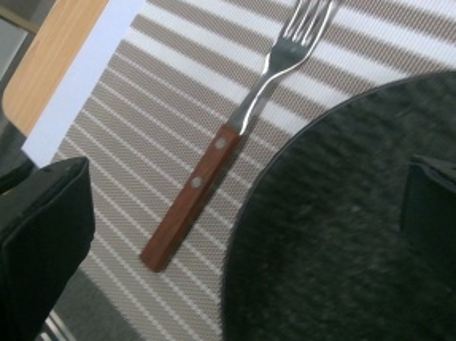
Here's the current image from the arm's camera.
The real width of the wooden handle is roughly 1.5 centimetres.
The longest visible dimension of the wooden handle is 9.7 centimetres.
In this image, the depth of the black plate is roughly 16.0 centimetres.
